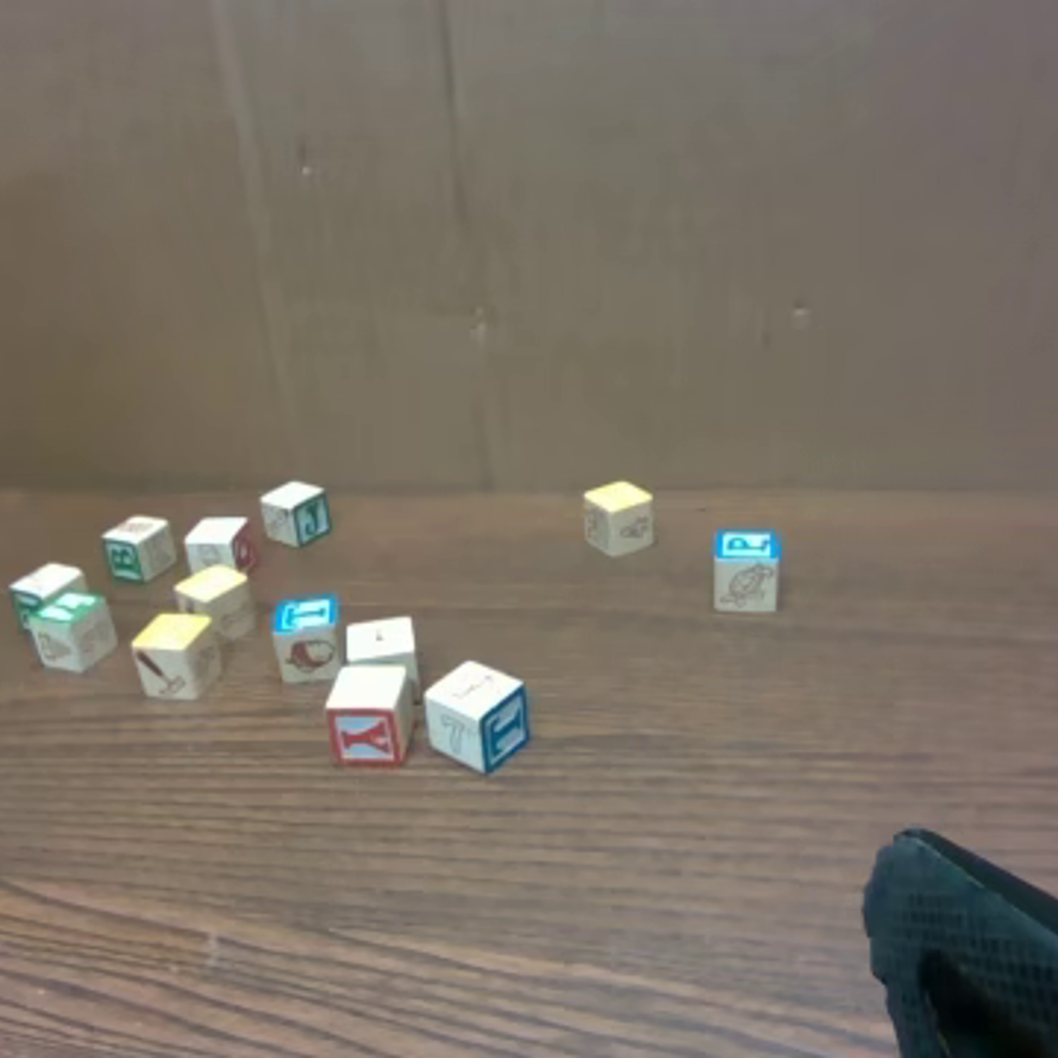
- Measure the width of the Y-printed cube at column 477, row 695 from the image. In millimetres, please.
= 41
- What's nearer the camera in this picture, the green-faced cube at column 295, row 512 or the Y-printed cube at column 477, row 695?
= Y-printed cube
